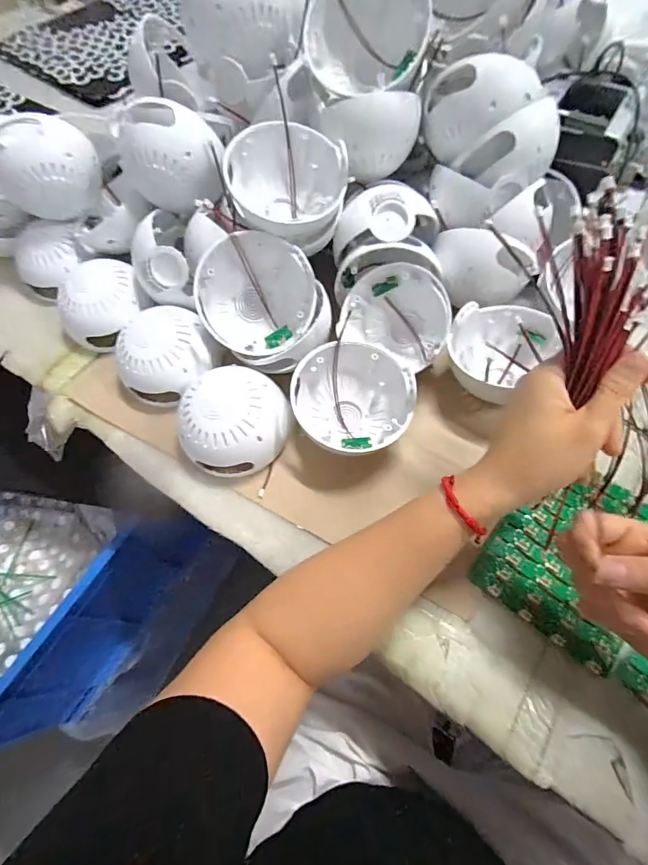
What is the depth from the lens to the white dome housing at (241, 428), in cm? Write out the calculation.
Opposite edges: (177, 421), (291, 421)
True size across the view ≈ 11.7 cm
Apparent size = 291 − 177 = 114 px
Focal length ≈ 420 px
Distance = focal length × true size ÷ apparent size = 420 × 11.7 ÷ 114 = 43.1 cm
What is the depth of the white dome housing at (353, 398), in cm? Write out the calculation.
Opposite edges: (289, 396), (416, 396)
True size across the view ≈ 13.0 cm
Apparent size = 416 − 289 = 127 px
Distance = focal length × true size ÷ apparent size = 420 × 13.0 ÷ 127 = 43.0 cm
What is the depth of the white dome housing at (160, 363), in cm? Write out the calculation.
Opposite edges: (197, 315), (124, 388)
True size across the view ≈ 11.6 cm
Apparent size = √((197 − 124)² + (388 − 315)²) = 103 px
Distance = focal length × true size ÷ apparent size = 420 × 11.6 ÷ 103 = 47.3 cm
